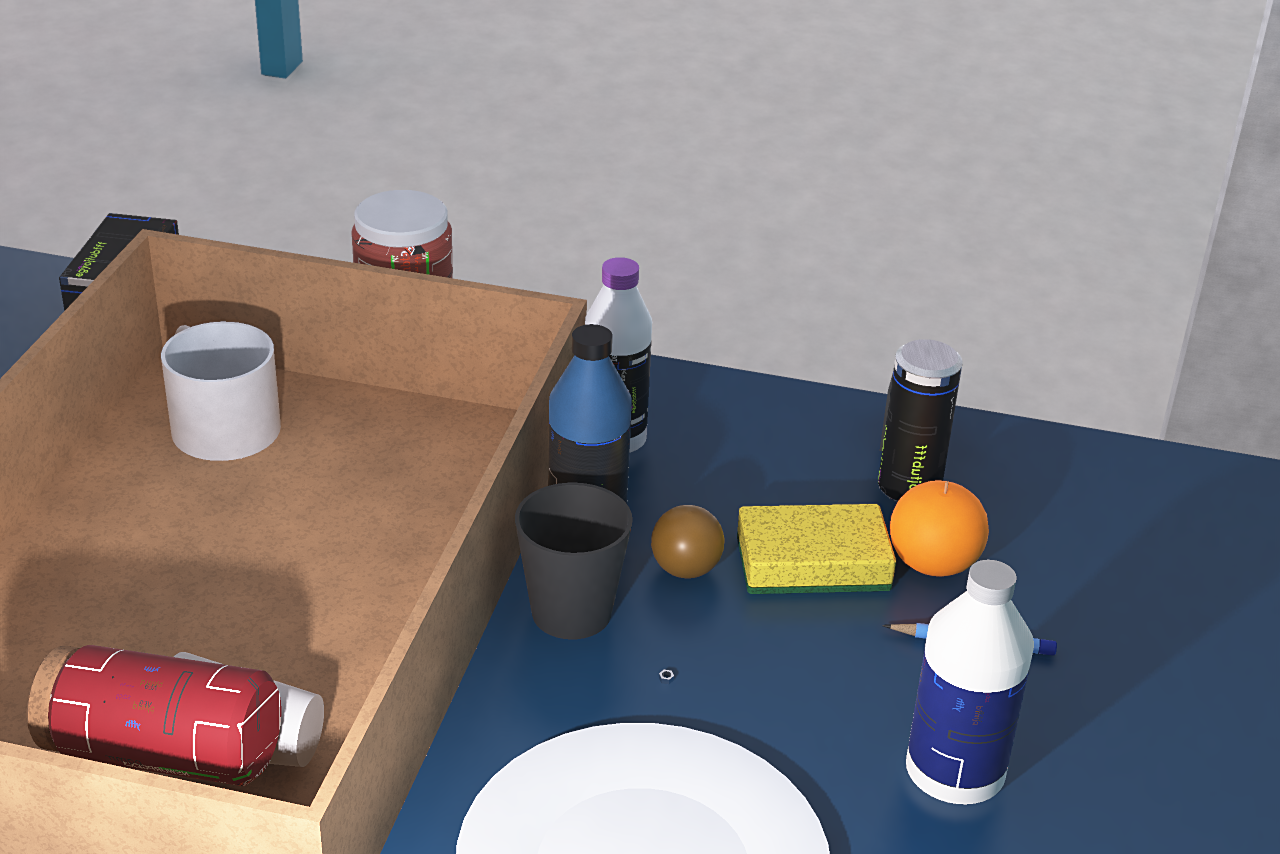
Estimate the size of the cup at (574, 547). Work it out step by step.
Actual span ≈ 11.5 cm
Opposite edges: (574, 483), (574, 638)
Span in the image = 638 - 483 = 155 px
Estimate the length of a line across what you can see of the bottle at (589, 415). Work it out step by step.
Actual span ≈ 12.4 cm
Opposite edges: (587, 483), (593, 324)
Span in the image = √((593 - 587)² + (483 - 324)²) = 159 px
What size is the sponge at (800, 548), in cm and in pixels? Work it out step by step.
Actual span ≈ 11.8 cm
Opposite edges: (739, 550), (891, 547)
Span in the image = √((891 - 739)² + (550 - 547)²) = 152 px
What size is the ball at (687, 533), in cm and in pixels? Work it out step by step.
Actual span ≈ 5.5 cm
Opposite edges: (687, 505), (687, 577)
Span in the image = 577 - 505 = 72 px
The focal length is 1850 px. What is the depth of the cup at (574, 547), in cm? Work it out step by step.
Distance from the camera = focal length × actual span / span in the image = 1850 × 11.5 / 155 = 137.3 cm
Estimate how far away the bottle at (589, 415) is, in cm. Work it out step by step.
Distance from the camera = focal length × actual span / span in the image = 1850 × 12.4 / 159 = 144.3 cm
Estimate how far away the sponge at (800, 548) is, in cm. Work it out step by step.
Distance from the camera = focal length × actual span / span in the image = 1850 × 11.8 / 152 = 143.6 cm
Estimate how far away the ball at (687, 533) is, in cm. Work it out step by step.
Distance from the camera = focal length × actual span / span in the image = 1850 × 5.5 / 72 = 141.3 cm
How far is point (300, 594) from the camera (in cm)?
140.6
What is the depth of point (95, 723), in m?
1.153
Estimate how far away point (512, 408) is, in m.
1.616
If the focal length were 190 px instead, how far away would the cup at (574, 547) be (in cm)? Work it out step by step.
Distance from the camera = focal length × actual span / span in the image = 190 × 11.5 / 155 = 14.1 cm
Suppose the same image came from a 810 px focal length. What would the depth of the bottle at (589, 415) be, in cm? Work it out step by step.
Distance from the camera = focal length × actual span / span in the image = 810 × 12.4 / 159 = 63.2 cm
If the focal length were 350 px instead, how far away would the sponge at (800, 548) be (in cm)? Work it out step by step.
Distance from the camera = focal length × actual span / span in the image = 350 × 11.8 / 152 = 27.2 cm
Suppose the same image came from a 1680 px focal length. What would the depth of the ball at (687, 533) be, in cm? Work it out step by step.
Distance from the camera = focal length × actual span / span in the image = 1680 × 5.5 / 72 = 128.3 cm
